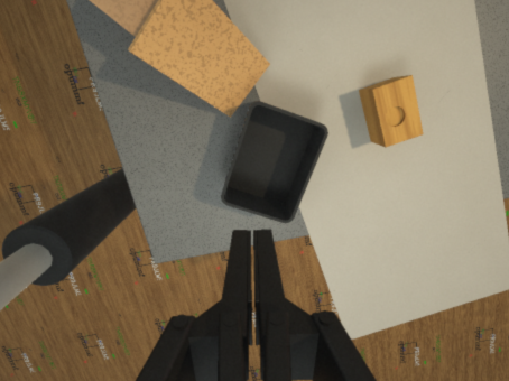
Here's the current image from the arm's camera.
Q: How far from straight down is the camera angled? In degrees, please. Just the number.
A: 18
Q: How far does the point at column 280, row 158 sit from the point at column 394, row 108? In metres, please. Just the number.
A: 0.14
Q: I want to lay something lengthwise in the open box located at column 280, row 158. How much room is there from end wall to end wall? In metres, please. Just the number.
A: 0.11
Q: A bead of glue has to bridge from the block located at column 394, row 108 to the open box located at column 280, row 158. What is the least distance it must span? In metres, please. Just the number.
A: 0.06
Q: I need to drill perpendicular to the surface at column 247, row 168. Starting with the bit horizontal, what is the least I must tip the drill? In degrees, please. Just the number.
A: 90
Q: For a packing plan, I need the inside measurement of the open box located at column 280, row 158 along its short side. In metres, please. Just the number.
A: 0.08
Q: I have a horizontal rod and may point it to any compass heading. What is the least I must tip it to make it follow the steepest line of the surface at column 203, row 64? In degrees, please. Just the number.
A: 46
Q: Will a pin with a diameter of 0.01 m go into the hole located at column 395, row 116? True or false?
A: True
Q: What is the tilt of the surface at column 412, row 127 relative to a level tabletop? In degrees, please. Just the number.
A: 0
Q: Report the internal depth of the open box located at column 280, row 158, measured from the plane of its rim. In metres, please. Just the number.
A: 0.06
